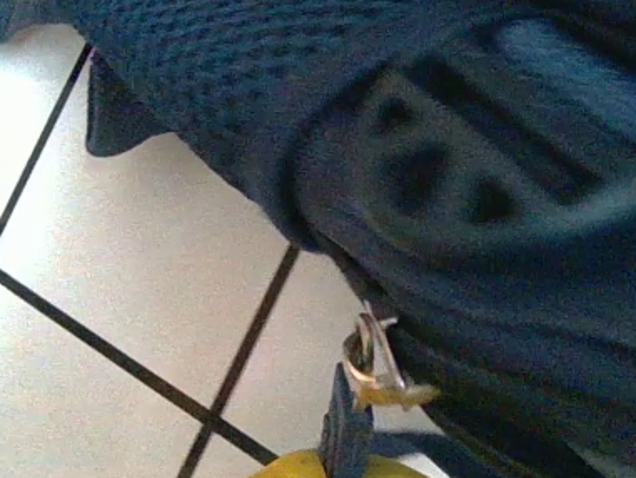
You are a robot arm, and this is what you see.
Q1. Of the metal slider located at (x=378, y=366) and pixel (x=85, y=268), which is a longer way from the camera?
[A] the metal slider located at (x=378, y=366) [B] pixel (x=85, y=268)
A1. [B]

